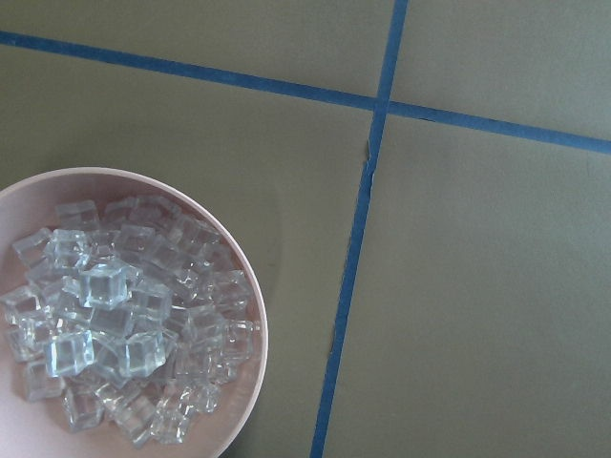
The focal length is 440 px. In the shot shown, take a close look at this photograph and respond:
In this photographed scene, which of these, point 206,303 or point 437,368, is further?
point 437,368

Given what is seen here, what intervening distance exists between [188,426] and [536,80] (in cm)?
36.9

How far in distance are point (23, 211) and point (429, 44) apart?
0.313m

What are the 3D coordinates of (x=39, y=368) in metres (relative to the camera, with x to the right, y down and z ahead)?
(-0.187, 0.099, 0.309)

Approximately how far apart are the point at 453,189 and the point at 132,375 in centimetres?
27.0

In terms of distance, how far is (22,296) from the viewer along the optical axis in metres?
0.305

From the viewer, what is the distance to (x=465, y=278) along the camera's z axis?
0.357m

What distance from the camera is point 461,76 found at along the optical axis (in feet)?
1.139

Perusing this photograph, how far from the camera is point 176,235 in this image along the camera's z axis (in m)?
0.298

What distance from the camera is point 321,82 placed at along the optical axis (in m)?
0.346

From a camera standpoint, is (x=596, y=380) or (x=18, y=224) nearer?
(x=18, y=224)

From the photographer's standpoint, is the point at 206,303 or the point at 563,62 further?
the point at 563,62

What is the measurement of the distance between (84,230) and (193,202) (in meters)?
0.100

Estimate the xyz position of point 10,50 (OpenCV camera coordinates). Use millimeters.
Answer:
(-231, -139, 342)

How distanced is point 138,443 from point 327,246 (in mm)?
196

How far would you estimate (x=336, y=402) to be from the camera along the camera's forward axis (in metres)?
0.362

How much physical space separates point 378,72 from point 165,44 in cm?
16.7

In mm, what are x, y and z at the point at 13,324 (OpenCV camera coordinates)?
(-203, 68, 305)

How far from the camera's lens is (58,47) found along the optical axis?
0.343 meters

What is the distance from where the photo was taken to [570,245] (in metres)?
0.357

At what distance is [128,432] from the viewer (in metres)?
0.309
